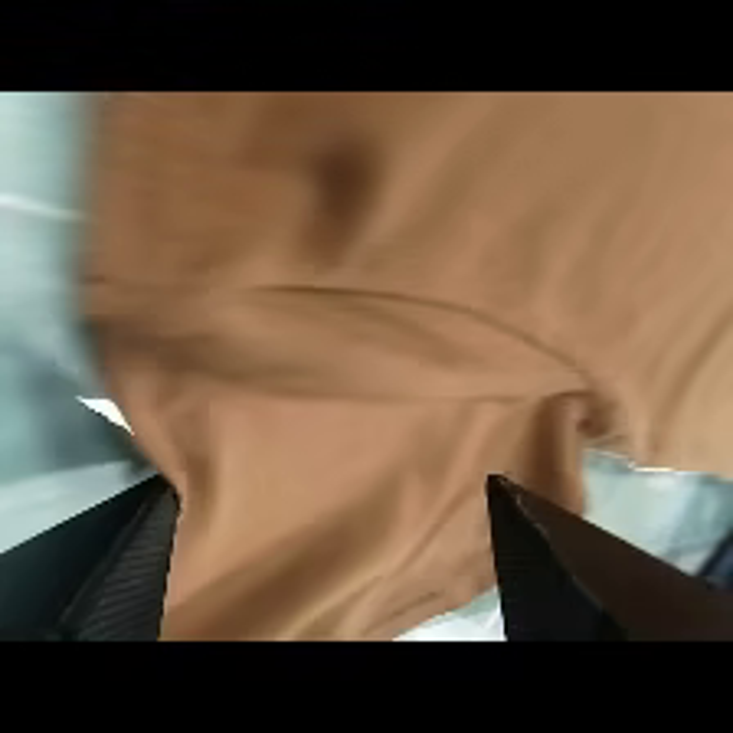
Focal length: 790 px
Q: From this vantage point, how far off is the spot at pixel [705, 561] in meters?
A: 0.620
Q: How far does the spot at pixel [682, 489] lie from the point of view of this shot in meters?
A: 0.472
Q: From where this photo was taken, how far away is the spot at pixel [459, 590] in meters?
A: 0.337
